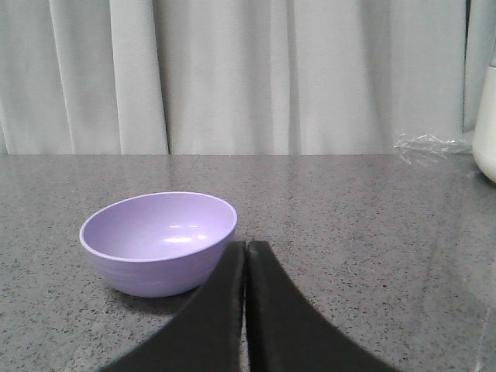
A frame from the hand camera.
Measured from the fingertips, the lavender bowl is eleven inches away.
